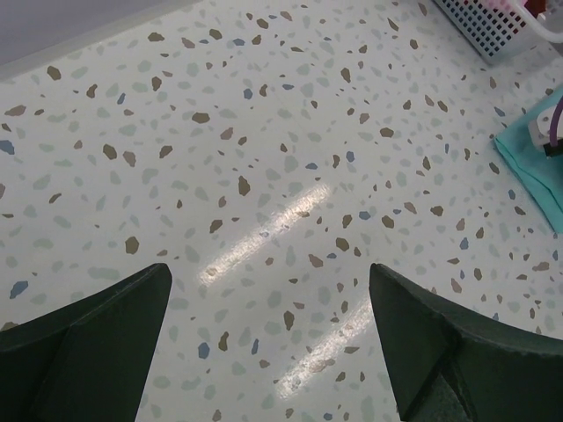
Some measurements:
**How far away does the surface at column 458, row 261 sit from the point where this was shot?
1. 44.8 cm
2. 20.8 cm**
1

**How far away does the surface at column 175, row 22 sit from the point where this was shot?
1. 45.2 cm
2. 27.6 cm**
1

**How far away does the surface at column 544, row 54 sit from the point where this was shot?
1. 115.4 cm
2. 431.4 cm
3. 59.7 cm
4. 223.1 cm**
3

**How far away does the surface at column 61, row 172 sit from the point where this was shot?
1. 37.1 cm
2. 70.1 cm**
1

